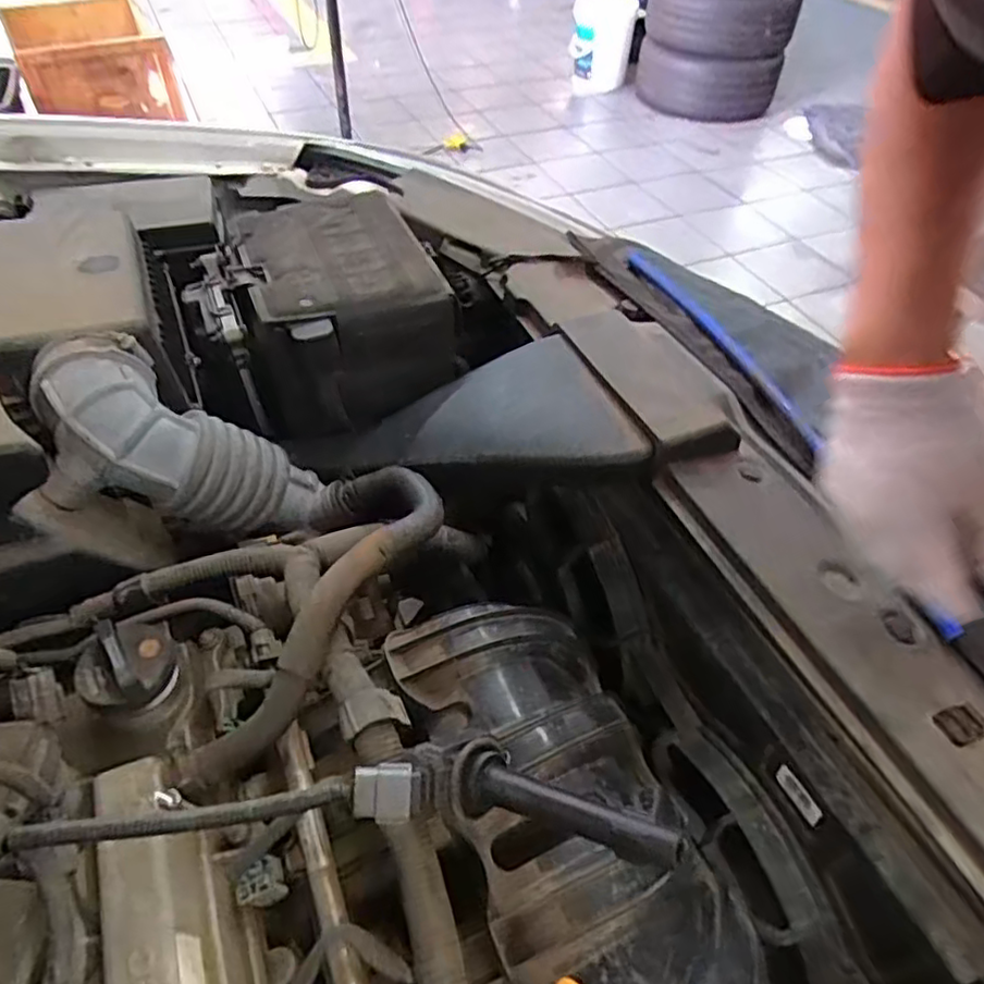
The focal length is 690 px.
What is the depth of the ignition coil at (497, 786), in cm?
34.6
